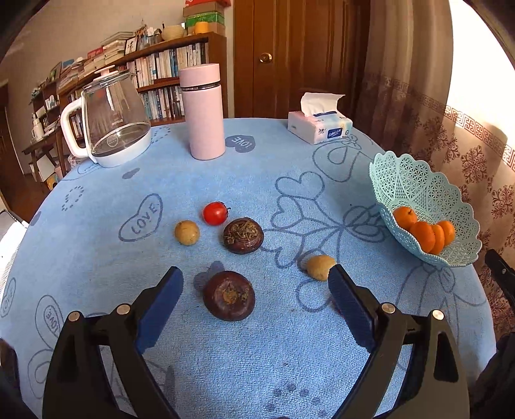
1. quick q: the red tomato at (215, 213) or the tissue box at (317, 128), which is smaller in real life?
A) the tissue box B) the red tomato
B
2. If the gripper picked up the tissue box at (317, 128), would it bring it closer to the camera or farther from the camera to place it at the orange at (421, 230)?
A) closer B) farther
A
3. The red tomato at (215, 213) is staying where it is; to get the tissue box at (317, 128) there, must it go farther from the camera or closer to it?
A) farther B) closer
B
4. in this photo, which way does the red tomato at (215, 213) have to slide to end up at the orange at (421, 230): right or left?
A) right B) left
A
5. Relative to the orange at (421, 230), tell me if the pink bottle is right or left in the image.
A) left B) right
A
